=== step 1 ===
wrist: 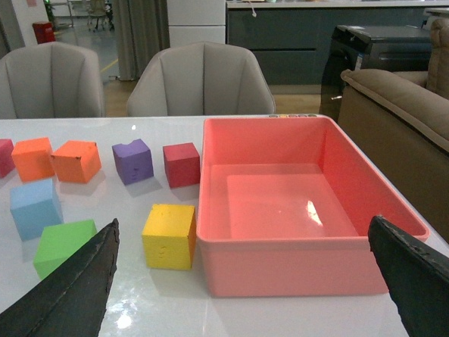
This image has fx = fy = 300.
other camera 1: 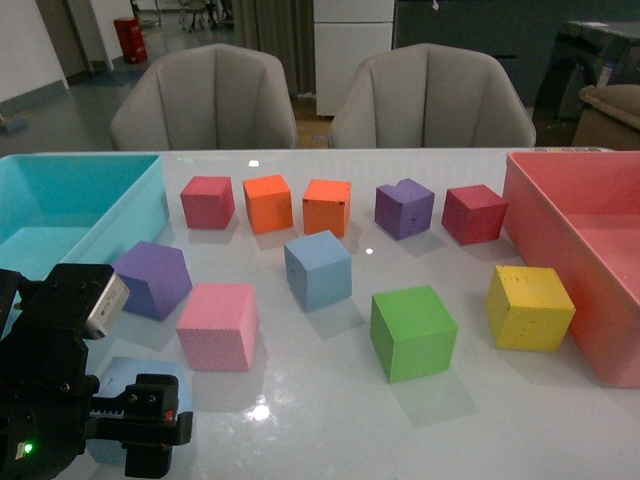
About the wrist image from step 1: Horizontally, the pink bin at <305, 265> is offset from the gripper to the right.
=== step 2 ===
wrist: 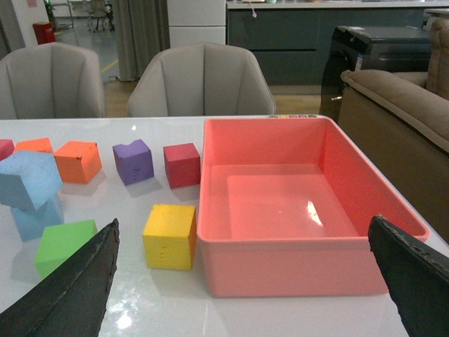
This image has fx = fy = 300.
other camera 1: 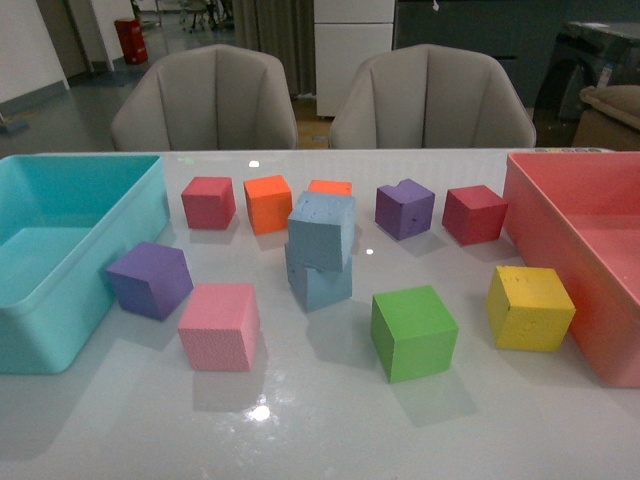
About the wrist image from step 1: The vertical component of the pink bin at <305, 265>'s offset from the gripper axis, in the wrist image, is 19.4 cm down.
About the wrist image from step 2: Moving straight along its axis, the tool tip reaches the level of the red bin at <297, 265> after 15.0 cm.
